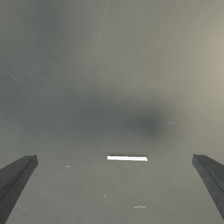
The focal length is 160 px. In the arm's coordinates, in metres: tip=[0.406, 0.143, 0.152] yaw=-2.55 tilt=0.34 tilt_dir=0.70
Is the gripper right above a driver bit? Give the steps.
Driver bit: at (127, 158)
Going straight down, the gripper lands at: (136, 119)
Offset right in the image ≈ -0.007 m
Offset up in the image ≈ -0.040 m
Image right, in the arm's axes = (cos(yaw), sin(yaw)) = (cos(-2.55), sin(-2.55)) = (-0.830, -0.558)
Image up, in the arm's axes = (-sin(yaw), cos(yaw)) = (0.558, -0.830)
Move = offset right · image right + offset up · image up = -0.007 · (-0.830, -0.558) + (-0.040) · (0.558, -0.830) = (-0.017, 0.037) m
Goal = tip + move = (0.406, 0.143) + (-0.017, 0.037) = (0.389, 0.180) m
Length of the move = √((-0.017)² + 0.037²) = 0.041 m
Lined up (within 0.02 m)? 0.041 ≥ 0.02, so no
